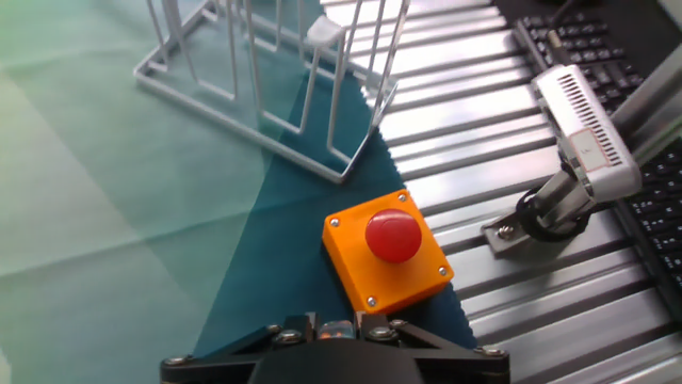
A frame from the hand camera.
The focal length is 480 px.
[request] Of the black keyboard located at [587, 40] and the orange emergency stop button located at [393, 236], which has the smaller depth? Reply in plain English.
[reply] The orange emergency stop button, it seems.
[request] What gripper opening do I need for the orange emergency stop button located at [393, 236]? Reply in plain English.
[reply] Looks like 0.04 m.
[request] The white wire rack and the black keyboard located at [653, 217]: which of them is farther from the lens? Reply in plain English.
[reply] My answer is the black keyboard.
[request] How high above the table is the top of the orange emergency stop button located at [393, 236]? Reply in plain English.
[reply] It reaches 0.09 m.
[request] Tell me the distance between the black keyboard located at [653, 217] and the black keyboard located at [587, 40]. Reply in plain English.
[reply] Looks like 0.22 m.
